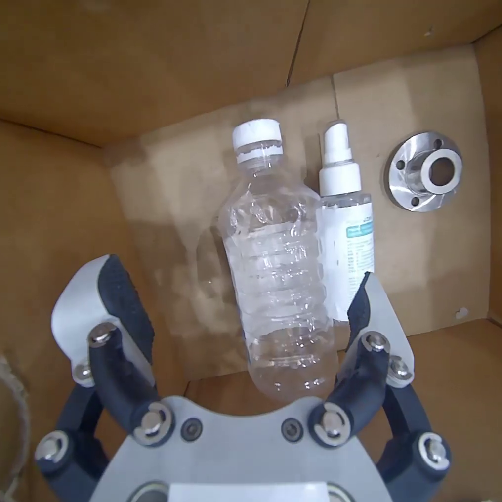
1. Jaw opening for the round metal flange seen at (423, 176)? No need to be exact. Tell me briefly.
The width of the round metal flange seen at (423, 176) is 5 cm.
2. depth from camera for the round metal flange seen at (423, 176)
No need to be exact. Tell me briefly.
The round metal flange seen at (423, 176) lies at roughly 16 cm from the camera.
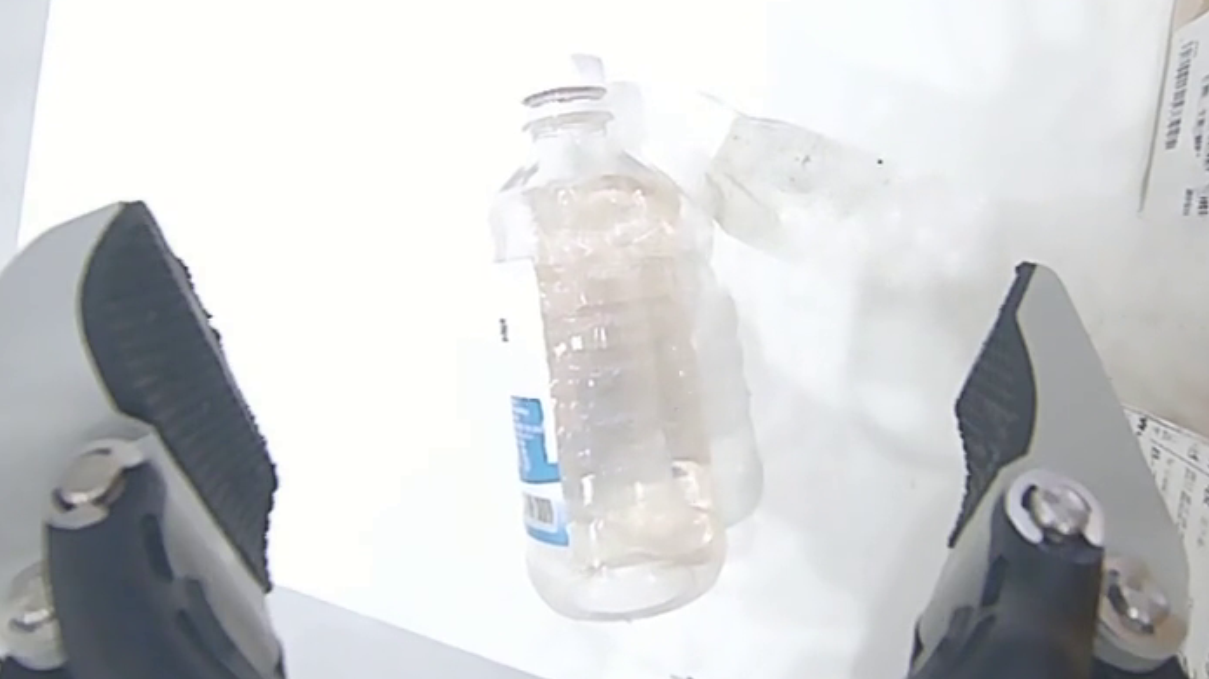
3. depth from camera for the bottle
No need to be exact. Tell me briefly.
The bottle lies at roughly 28 cm from the camera.
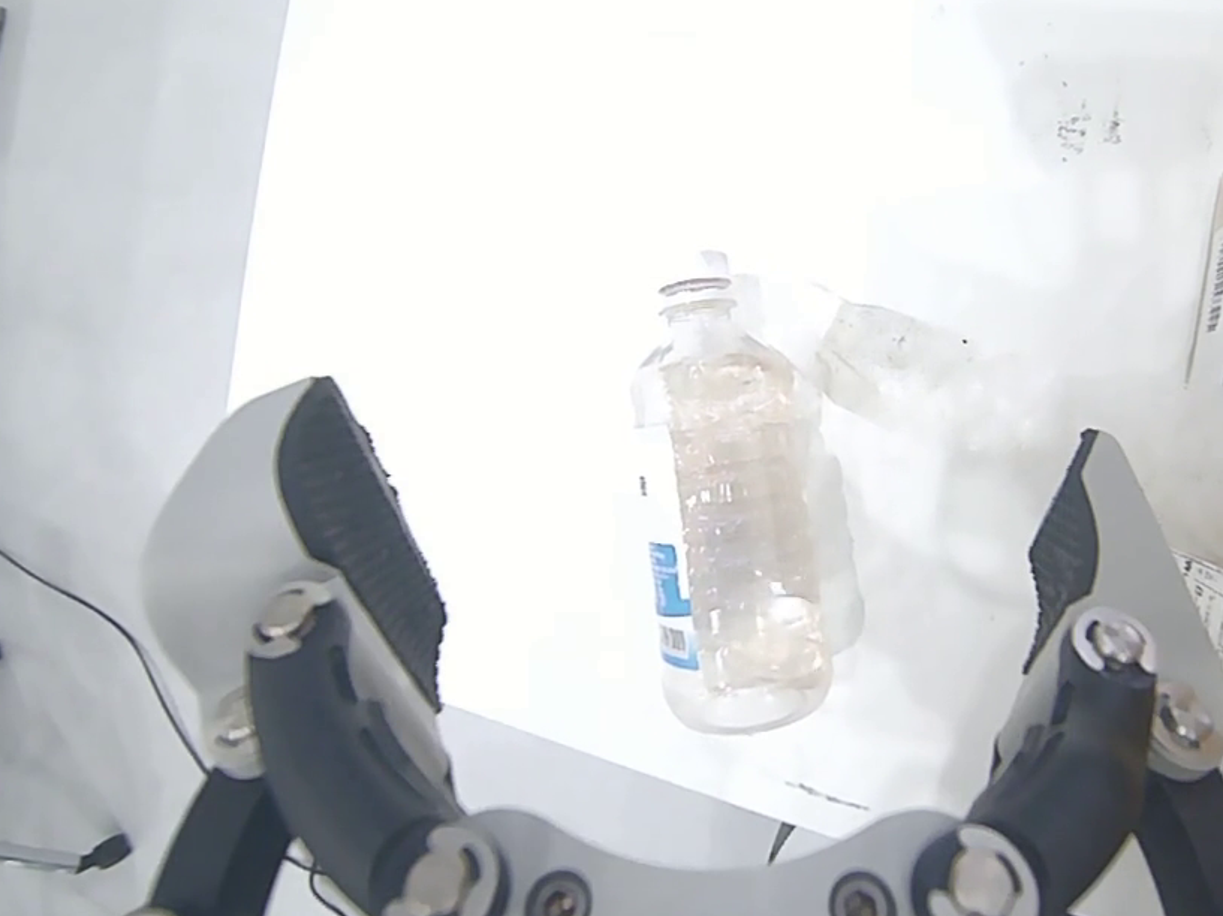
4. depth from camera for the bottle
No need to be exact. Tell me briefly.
The bottle lies at roughly 28 cm from the camera.
